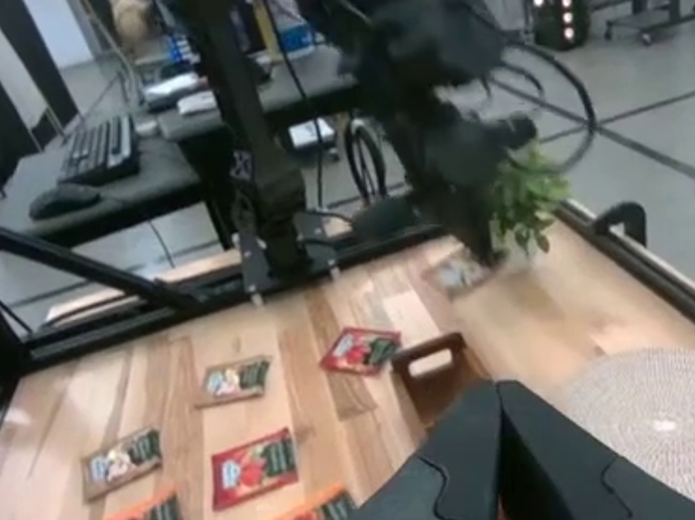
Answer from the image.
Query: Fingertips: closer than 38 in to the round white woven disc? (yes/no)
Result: Yes.
